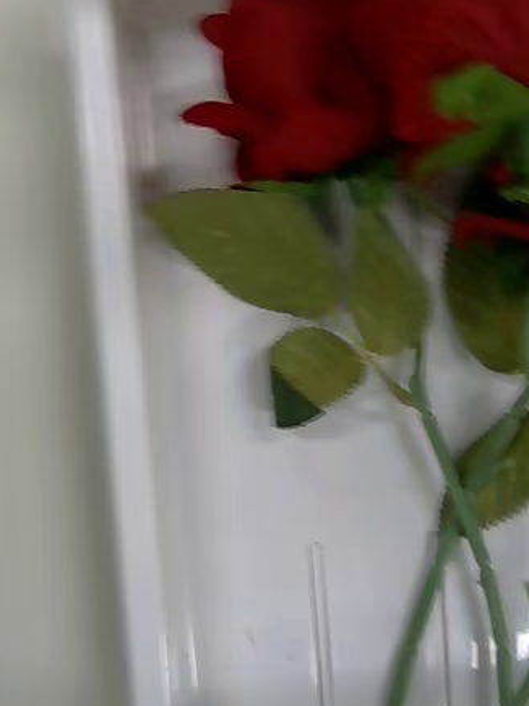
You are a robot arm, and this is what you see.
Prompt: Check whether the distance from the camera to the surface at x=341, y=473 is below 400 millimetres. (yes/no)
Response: yes

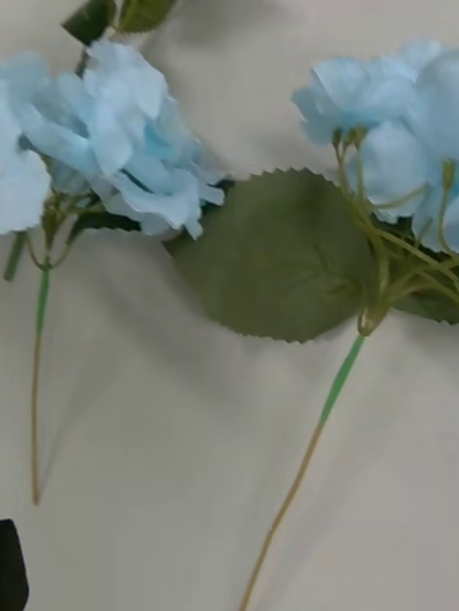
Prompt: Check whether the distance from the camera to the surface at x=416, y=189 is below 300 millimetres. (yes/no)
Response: yes

